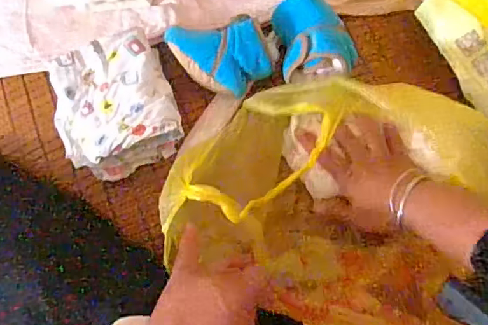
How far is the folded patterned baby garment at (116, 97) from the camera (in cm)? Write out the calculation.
Edges: (89, 44), (136, 170)
Actual size ≈ 16.2 cm
Apparent size = √((136 - 89)² + (170 - 44)²) = 134 px
Focal length ≈ 500 px
Depth = focal length × actual size / apparent size = 500 × 16.2 / 134 = 60.4 cm
